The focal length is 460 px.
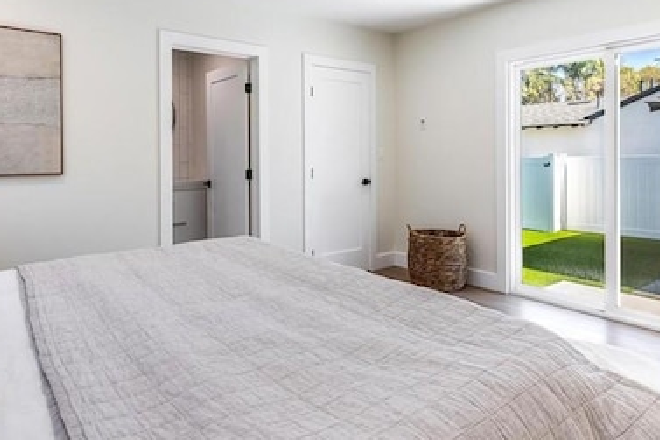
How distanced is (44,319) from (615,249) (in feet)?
12.4

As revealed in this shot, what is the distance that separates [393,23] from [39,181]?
348cm

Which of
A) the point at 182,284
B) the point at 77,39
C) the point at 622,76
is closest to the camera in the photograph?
the point at 182,284

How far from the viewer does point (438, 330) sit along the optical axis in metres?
1.27

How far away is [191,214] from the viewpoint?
4.73 meters

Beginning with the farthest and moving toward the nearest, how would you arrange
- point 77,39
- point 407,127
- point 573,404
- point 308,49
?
point 407,127
point 308,49
point 77,39
point 573,404

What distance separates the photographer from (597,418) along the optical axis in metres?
1.01

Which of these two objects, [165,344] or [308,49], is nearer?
[165,344]

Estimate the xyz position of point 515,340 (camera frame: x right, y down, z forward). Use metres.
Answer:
(0.43, 0.28, 1.16)

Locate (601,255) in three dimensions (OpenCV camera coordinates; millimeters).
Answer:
(2084, 247, 3839)

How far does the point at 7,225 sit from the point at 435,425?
2.94 m

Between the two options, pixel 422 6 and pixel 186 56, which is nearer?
pixel 422 6

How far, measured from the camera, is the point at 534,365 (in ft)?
3.40

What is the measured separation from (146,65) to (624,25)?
3.45 m

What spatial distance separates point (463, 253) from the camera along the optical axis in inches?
170

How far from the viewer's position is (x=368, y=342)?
1.20 metres

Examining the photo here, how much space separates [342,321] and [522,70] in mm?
3555

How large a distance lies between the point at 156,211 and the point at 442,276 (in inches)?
100

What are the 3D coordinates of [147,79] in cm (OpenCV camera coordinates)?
(-136, -104, 320)

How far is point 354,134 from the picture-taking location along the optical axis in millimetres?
4732

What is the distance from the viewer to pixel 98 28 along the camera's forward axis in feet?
9.68

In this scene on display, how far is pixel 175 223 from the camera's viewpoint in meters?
4.59

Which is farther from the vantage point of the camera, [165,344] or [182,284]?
[182,284]
